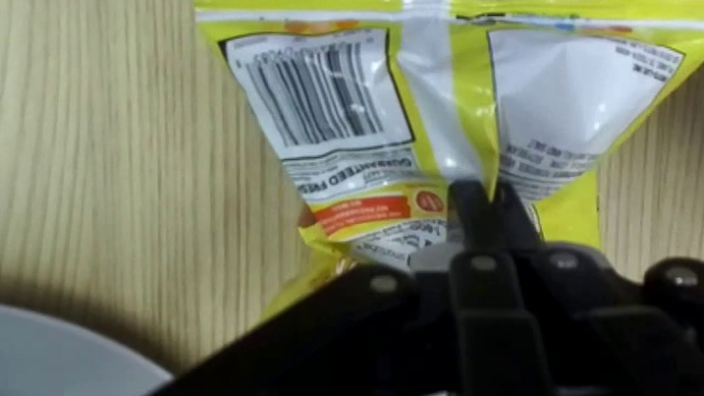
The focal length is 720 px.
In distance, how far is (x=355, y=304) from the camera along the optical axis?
11.6 centimetres

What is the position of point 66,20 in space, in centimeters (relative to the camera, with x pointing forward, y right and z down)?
(23.9, -9.6, -6.0)

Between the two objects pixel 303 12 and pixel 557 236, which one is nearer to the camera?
pixel 303 12

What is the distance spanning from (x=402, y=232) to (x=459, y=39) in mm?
50

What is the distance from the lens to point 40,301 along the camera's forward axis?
265 mm

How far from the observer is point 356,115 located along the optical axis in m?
0.162

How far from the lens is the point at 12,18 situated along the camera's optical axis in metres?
0.238

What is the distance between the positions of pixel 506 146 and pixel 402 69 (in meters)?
0.029

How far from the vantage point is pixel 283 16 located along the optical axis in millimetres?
152

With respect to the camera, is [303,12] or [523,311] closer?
[523,311]

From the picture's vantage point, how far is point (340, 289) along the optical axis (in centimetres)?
12.0

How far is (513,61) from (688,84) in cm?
15.1

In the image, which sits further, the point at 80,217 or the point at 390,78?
the point at 80,217

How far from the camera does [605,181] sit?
276 mm

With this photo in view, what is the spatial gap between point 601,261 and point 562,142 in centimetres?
3.6

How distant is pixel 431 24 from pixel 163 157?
5.38 inches

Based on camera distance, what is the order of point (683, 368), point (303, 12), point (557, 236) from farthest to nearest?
point (557, 236) > point (303, 12) > point (683, 368)

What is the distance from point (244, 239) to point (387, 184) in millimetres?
109

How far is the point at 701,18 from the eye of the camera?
146 mm

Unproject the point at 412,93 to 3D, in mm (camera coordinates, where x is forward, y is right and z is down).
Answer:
(157, 13, -23)

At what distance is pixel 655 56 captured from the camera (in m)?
0.149

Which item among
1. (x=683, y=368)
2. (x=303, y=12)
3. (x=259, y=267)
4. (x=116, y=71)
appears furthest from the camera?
(x=259, y=267)

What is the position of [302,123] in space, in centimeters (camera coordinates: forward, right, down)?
(16.5, -1.1, -1.7)
